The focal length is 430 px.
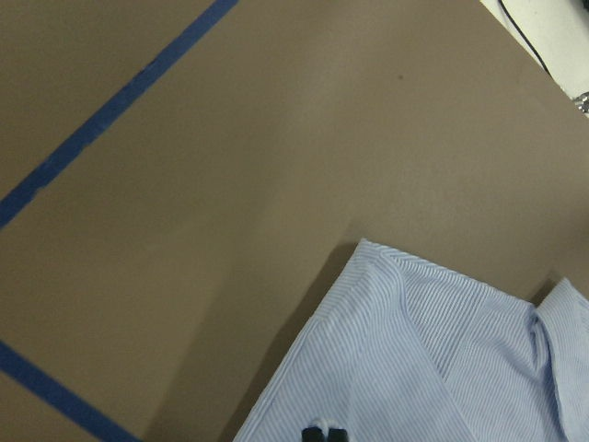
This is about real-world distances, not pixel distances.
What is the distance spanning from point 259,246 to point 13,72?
0.160 m

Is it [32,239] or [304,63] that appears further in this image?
[304,63]

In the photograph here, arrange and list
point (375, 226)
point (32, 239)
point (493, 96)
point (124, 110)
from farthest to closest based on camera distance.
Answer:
point (493, 96) → point (375, 226) → point (124, 110) → point (32, 239)

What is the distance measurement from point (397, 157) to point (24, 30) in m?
0.236

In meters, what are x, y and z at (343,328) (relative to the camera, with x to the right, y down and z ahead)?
(0.028, 0.060, 0.247)

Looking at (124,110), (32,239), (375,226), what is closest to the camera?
(32,239)

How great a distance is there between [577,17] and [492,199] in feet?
1.383

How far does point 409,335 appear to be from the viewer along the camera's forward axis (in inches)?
10.93

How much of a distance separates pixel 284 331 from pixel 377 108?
16.6 cm

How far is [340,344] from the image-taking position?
245 millimetres

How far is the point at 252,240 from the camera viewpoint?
254 millimetres

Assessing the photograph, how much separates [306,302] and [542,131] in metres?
0.254

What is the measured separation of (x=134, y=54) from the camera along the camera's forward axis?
0.247 meters

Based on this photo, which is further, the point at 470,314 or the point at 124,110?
the point at 470,314

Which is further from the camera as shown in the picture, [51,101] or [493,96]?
[493,96]

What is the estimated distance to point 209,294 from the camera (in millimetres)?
240

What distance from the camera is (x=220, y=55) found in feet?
0.871

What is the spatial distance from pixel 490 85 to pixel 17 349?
36.5 cm

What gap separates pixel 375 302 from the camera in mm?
266

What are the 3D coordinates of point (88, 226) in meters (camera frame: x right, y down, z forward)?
(-0.108, 0.001, 0.224)

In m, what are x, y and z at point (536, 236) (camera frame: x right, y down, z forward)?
(0.189, 0.010, 0.335)

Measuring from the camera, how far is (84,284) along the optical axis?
219 millimetres

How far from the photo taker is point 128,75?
0.244 meters
